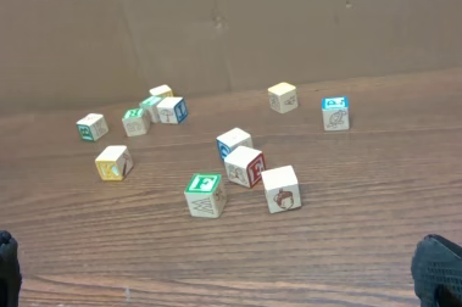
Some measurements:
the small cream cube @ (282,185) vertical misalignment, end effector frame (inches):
down 5.6
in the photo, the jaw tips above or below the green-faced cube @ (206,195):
below
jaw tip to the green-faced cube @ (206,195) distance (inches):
11.3
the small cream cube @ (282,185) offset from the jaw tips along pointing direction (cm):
23.0
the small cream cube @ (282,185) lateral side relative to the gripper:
right
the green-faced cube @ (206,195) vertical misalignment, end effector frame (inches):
down 6.3
